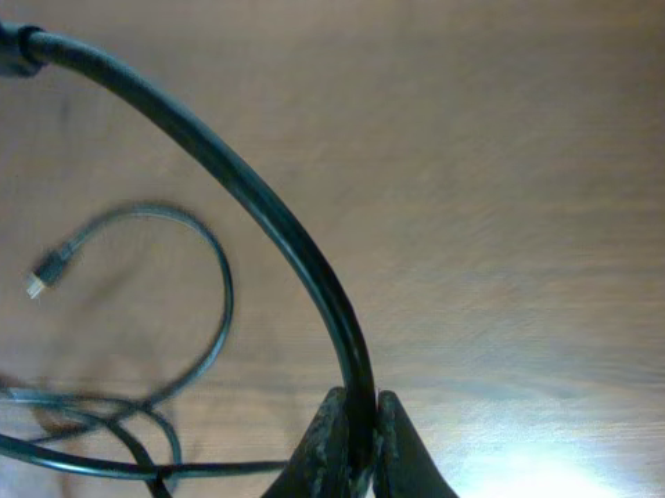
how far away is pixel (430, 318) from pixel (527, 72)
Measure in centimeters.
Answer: ~19.9 cm
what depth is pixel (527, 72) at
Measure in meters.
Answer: ~0.327 m
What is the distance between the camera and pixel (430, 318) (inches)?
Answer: ~12.4 in
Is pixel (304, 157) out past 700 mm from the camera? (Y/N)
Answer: N
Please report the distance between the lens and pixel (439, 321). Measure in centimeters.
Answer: ~31.5 cm
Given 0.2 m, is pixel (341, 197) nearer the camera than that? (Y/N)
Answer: N
